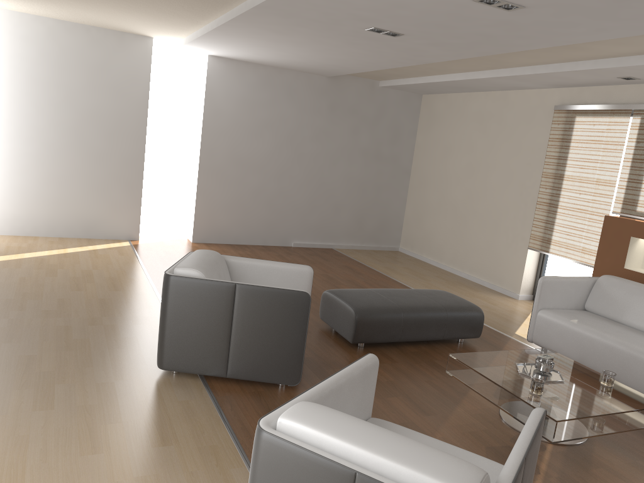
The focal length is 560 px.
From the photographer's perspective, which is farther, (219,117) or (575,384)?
(219,117)

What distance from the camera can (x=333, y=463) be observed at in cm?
158

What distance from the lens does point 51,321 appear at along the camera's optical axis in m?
4.15

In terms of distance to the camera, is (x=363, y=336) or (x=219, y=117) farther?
(x=219, y=117)

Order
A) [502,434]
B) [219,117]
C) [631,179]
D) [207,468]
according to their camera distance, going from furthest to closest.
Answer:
[219,117] > [631,179] > [502,434] > [207,468]

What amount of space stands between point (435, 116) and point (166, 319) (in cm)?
617

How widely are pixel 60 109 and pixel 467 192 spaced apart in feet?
17.5

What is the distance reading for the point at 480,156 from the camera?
7.50 meters

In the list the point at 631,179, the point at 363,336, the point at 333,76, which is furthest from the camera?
the point at 333,76

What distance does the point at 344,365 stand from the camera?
4.02 m

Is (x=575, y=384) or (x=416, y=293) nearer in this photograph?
(x=575, y=384)

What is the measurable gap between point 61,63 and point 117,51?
0.65m

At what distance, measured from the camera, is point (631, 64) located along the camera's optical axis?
4.69m

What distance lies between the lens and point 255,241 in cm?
809

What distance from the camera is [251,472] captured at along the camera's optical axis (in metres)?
1.75

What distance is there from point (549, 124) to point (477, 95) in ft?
4.60

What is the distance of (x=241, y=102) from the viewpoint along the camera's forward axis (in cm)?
759

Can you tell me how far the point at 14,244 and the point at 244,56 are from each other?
11.5 feet

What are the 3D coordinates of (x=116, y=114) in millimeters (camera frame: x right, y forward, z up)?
(-2572, 6966, 1591)

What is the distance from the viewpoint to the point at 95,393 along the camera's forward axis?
3.16 m

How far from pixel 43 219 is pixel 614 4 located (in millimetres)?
6390

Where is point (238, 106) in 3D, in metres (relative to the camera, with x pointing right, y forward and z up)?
(-1.14, 7.58, 1.83)

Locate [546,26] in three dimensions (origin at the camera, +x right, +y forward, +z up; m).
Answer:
(1.52, 3.78, 1.46)
